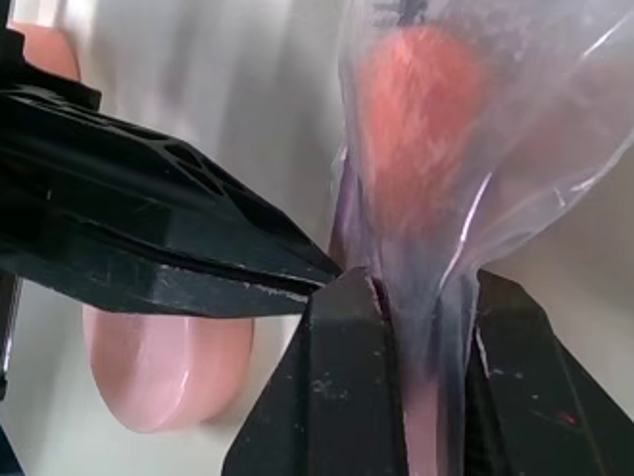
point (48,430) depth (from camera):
10.5 in
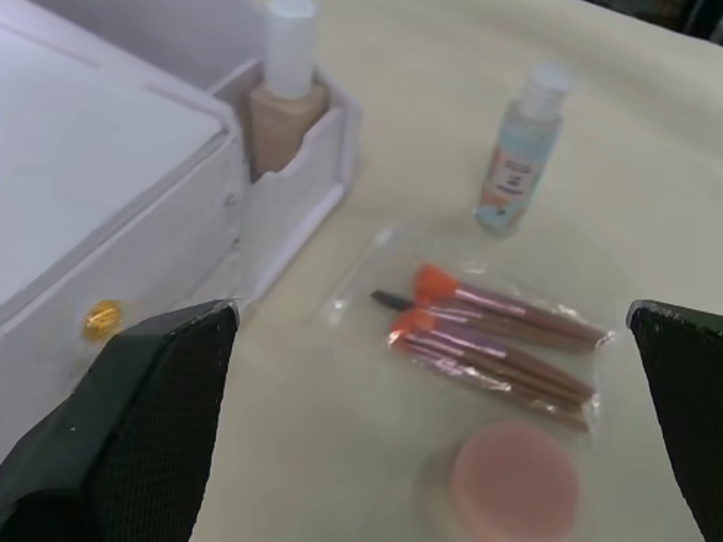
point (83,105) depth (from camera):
8.6 in
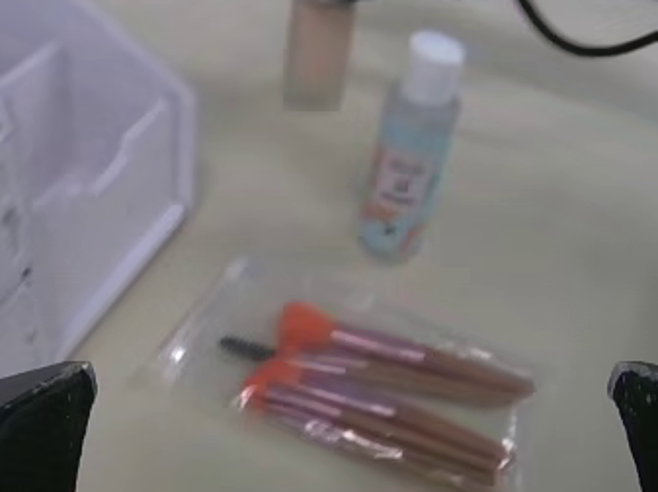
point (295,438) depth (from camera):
11.5 in
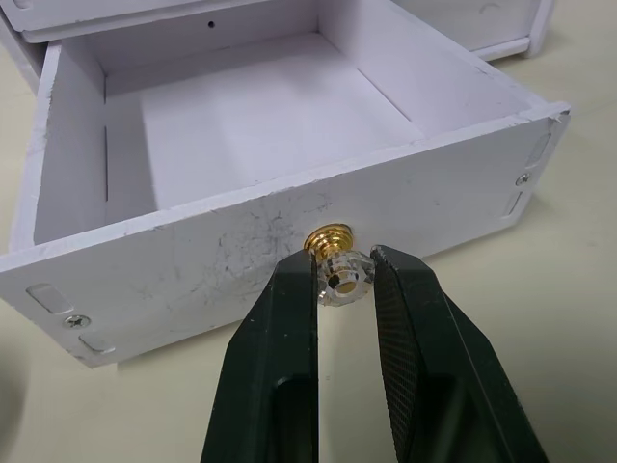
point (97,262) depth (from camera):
3.2 in
